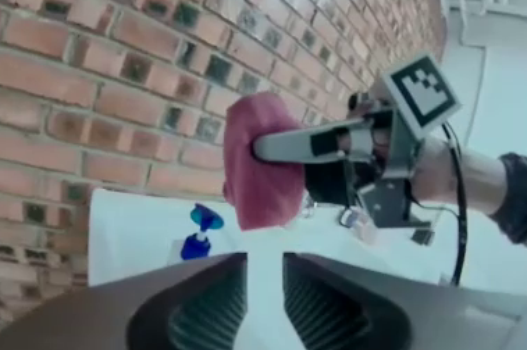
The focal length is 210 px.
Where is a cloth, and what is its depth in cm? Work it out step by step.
Location: (262, 164)
Edge pixels: (261, 93), (266, 227)
Span in pixels = sqrt((266 - 261)**2 + (227 - 93)**2) = 134 px
Actual span ~ 13.3 cm
Distance from the camera = focal length * actual span / span in pixels = 210 * 13.3 / 134 = 20.8 cm
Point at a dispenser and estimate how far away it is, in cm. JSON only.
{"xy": [199, 236], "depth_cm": 20.6}
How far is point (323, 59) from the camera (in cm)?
55.1
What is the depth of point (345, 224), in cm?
80.7
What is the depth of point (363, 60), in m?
0.667
